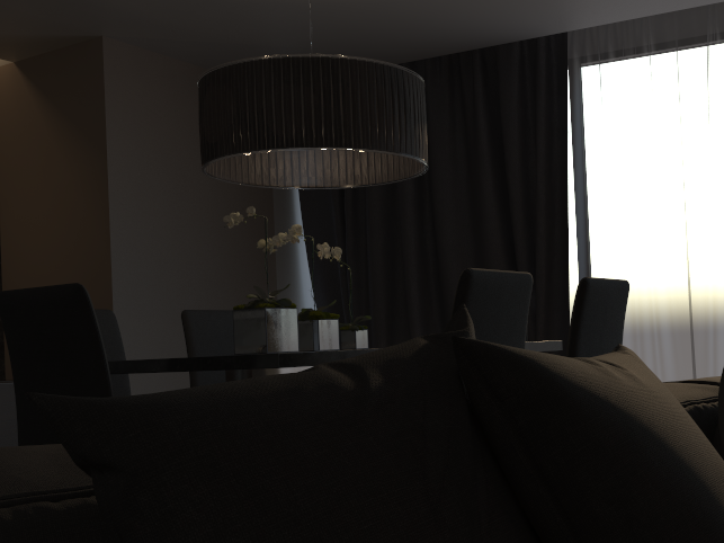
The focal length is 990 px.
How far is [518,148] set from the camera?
5970 mm

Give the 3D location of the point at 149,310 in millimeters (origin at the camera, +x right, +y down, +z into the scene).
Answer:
(-1159, 220, 5747)

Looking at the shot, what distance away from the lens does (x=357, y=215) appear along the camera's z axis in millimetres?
6627

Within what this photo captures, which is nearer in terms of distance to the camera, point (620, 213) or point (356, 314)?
point (620, 213)

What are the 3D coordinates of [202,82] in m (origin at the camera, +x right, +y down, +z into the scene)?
(-0.53, -0.64, 3.54)

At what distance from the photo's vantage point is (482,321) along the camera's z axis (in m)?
2.70

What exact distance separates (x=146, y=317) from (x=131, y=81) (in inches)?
51.1

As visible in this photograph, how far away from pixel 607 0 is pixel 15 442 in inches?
148

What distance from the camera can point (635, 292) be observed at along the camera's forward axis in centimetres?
573

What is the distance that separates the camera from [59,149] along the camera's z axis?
587 centimetres

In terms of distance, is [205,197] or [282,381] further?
[205,197]

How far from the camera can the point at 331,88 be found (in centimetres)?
331

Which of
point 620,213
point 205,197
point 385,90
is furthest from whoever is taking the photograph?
point 205,197

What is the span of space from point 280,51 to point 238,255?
50.6 inches

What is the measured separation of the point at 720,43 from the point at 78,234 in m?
3.75

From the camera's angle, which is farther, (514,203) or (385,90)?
(514,203)

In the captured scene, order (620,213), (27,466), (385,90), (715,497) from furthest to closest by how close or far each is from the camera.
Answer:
(620,213) → (385,90) → (715,497) → (27,466)

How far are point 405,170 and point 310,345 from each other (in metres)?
0.75

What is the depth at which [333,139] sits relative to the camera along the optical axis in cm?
330

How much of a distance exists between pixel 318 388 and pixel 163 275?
509cm

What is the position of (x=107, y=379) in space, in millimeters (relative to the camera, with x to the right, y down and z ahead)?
(-650, 281, 2698)

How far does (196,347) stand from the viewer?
4336 mm

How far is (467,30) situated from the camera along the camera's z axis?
18.2 ft
